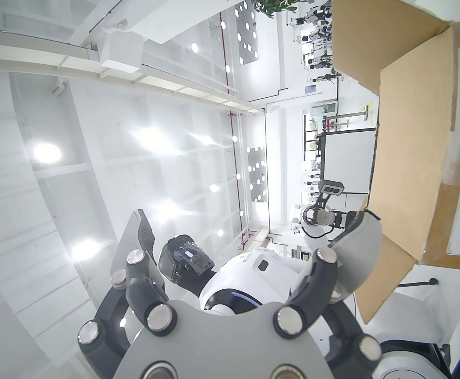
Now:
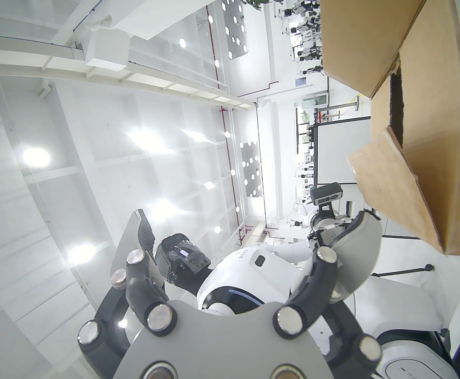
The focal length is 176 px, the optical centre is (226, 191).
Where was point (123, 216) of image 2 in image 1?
[129, 214]
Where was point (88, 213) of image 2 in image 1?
[95, 210]
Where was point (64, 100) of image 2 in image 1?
[78, 99]
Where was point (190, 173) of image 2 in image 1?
[196, 175]
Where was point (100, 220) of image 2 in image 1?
[106, 218]
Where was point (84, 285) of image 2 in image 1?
[86, 281]
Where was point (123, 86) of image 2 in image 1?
[135, 87]
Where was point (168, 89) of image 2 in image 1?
[178, 92]
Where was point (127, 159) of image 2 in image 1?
[136, 159]
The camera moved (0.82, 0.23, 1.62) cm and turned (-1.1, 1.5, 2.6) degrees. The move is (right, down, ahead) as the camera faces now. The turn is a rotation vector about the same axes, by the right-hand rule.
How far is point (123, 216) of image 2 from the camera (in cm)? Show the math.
Match in image 1: (129, 214)
Lens distortion: small
Corrected for the turn = (129, 214) rotated by (1.1, -1.5, -2.6) degrees = (124, 215)
Disparity in x = 124 - 123 = 1 px, too small to triangulate
Estimated depth ≈ 325.0 cm
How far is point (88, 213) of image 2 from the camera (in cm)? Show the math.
Match in image 1: (95, 210)
Lens distortion: small
Corrected for the turn = (95, 210) rotated by (1.1, -1.5, -2.6) degrees = (89, 213)
Disparity in x = 89 - 88 = 1 px, too small to triangulate
Estimated depth ≈ 296.0 cm
